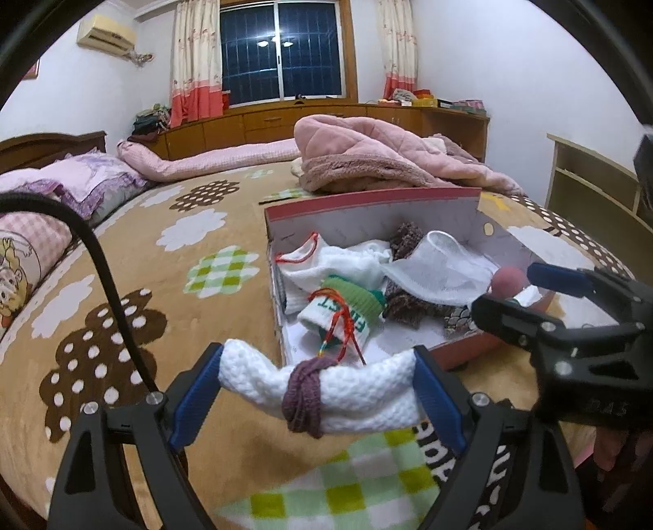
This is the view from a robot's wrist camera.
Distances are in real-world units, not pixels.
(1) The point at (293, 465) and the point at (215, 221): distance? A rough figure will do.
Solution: It comes to 19in.
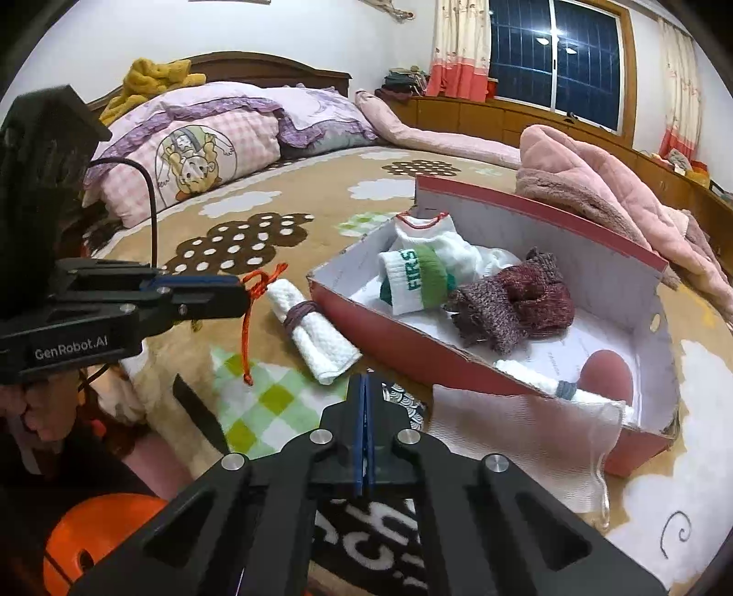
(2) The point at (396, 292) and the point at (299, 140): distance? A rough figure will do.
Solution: It comes to 36in.
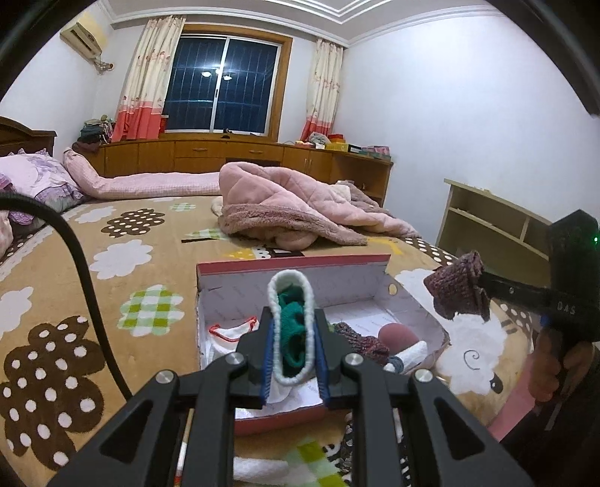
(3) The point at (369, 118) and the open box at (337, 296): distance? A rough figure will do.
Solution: It comes to 96in.
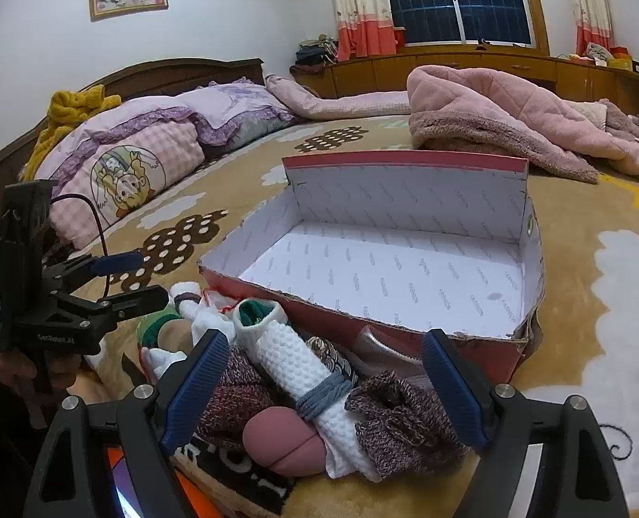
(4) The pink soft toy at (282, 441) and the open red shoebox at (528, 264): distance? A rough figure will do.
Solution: It comes to 9in.
